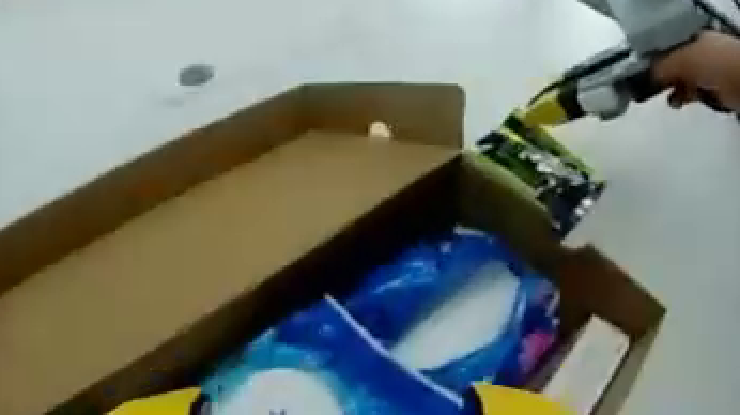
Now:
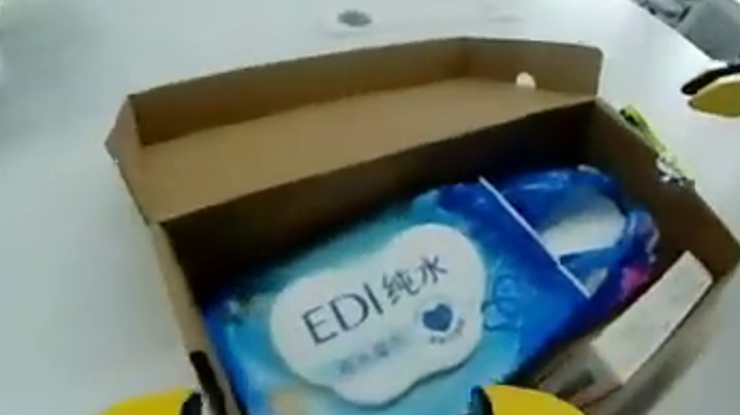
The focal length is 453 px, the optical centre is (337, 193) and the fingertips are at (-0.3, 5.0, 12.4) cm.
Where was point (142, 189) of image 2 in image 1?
out of view
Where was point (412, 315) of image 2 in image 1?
out of view
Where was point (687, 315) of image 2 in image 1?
[605, 390]
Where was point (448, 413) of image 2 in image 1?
out of view
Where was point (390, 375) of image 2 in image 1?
out of view
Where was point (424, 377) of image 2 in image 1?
out of view
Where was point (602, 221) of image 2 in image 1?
[485, 300]
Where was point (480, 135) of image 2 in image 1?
[324, 246]
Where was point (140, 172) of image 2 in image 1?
out of view
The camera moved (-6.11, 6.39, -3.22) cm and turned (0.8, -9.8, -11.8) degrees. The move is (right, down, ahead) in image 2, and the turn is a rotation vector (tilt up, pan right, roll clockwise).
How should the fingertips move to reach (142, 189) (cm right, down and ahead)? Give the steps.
Match in image 1: out of view, so can't triangulate
Estimated depth ≈ 19.8 cm
Right of the camera ≈ -9.2 cm
Down from the camera ≈ -0.2 cm
From the fingertips = (right, down, depth) − fingertips = (-9.2, -0.2, 19.8) − (-0.3, 5.0, 12.4) = (-8.9, -5.2, 7.4) cm
If I closed now, would that point be between the fingertips? no
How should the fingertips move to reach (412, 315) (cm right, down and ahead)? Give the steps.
Match in image 1: out of view, so can't triangulate
Estimated depth ≈ 20.7 cm
Right of the camera ≈ 3.5 cm
Down from the camera ≈ 5.8 cm
From the fingertips = (right, down, depth) − fingertips = (3.5, 5.8, 20.7) − (-0.3, 5.0, 12.4) = (3.8, 0.8, 8.3) cm
If I closed now, would that point be between the fingertips? no
